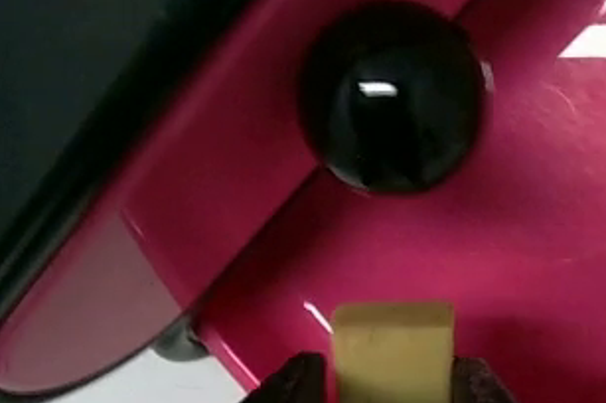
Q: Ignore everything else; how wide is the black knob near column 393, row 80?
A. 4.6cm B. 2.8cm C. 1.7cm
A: B
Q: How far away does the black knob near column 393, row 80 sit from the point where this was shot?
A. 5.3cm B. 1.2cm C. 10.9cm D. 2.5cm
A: C
